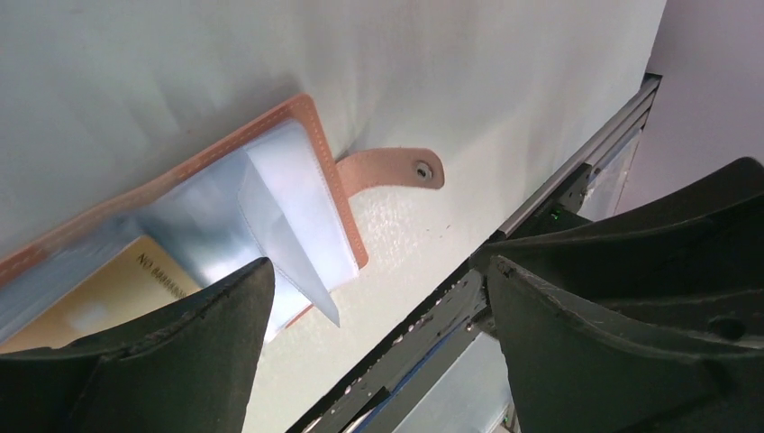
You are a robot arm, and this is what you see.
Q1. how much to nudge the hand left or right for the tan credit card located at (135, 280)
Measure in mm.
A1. Something like 78mm left.

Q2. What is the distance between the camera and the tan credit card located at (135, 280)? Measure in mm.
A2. About 123mm from the camera.

